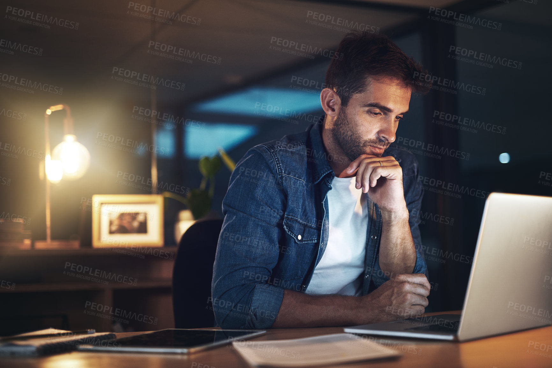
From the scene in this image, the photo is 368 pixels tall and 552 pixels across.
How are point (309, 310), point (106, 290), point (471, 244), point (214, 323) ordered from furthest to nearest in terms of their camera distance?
point (471, 244) → point (106, 290) → point (214, 323) → point (309, 310)

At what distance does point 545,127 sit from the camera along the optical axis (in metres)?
2.76

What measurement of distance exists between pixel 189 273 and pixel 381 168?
0.67m

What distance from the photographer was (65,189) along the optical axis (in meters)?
3.22

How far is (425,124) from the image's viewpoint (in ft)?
10.8

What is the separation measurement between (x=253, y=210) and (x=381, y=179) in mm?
433

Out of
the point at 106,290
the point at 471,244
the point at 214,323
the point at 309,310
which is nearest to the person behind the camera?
the point at 309,310

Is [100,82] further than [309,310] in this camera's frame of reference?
Yes

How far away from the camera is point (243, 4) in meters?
3.14

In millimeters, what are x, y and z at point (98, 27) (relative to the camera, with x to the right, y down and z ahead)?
(-1279, -1130, 3164)

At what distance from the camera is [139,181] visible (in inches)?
133

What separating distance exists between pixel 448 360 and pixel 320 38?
3212mm

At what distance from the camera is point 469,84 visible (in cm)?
306

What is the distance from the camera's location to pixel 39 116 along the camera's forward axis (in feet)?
10.7

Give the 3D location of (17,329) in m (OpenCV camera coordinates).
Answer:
(-1.37, 0.77, 2.33)

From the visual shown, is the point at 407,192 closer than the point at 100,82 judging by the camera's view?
Yes

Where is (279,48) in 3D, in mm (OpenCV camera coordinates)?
(30, -1105, 3582)

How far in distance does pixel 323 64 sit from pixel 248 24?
0.70m

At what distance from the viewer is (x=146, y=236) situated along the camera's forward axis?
267cm

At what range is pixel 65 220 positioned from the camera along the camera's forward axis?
125 inches

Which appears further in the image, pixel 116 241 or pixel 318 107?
pixel 318 107

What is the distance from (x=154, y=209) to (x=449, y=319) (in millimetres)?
2057

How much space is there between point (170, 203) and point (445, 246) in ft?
6.95
